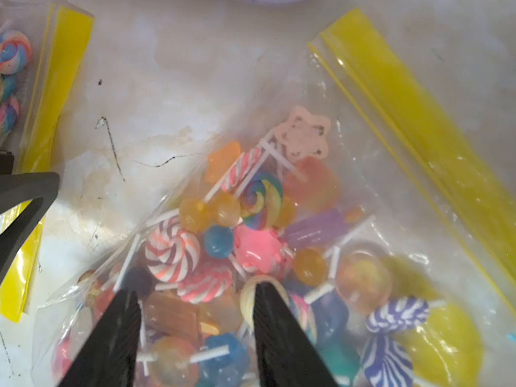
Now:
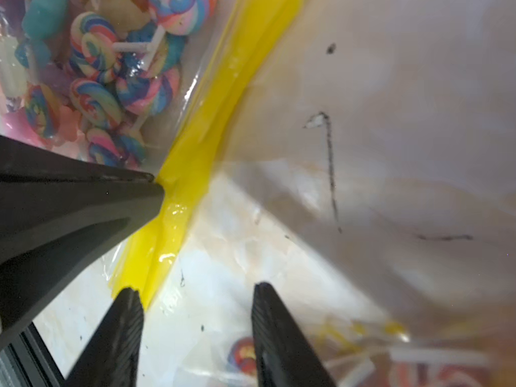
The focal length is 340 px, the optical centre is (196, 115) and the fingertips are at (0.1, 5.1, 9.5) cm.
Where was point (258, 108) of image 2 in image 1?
[69, 125]
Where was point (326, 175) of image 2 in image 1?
[111, 151]
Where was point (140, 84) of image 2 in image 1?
out of view
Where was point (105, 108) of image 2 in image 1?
out of view
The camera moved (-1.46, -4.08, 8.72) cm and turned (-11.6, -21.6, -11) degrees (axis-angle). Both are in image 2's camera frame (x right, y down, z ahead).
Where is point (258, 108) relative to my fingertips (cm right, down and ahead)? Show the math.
Same point in image 1: (69, 125)
Lens distortion: small
With the camera's turn undone = (69, 125) rotated by (11.6, 21.6, 11) degrees = (208, 45)
Disparity in y = 45 − 108 = -63 px
Pixels from centre = 45 − 115 = -70 px
Depth = (focal length × move down − pixels from centre × move ahead) / disparity = (340 × (-4.08) − (-70) × 8.72) / (-63) = (-1387.2 − (-610.4)) / (-63) = -776.8 / (-63) = 12.3 cm
Right of the camera = (x − centre x) × depth / focal length = (258 − 196) × 12.3 / 340 = 2.2 cm
Down from the camera = (y − centre y) × depth / focal length = (108 − 115) × 12.3 / 340 = -0.3 cm
From the fingertips = (right, down, depth) − fingertips = (2.2, -0.3, 12.3) − (0.1, 5.1, 9.5) = (2.1, -5.4, 2.8) cm
Between the fingers? no
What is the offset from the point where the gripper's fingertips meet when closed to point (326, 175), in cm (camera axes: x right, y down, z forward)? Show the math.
Same point in image 1: (111, 151)
Lens distortion: small
With the camera's turn undone = (111, 151) rotated by (11.6, 21.6, 11) degrees = (242, 77)
Disparity in y = 77 − 175 = -98 px
Pixels from centre = 77 − 115 = -38 px
Depth = (focal length × move down − pixels from centre × move ahead) / disparity = (340 × (-4.08) − (-38) × 8.72) / (-98) = (-1387.2 − (-331.36)) / (-98) = -1055.84 / (-98) = 10.8 cm
Right of the camera = (x − centre x) × depth / focal length = (326 − 196) × 10.8 / 340 = 4.1 cm
Down from the camera = (y − centre y) × depth / focal length = (175 − 115) × 10.8 / 340 = 1.9 cm
From the fingertips = (right, down, depth) − fingertips = (4.1, 1.9, 10.8) − (0.1, 5.1, 9.5) = (4.0, -3.2, 1.3) cm
Between the fingers? no
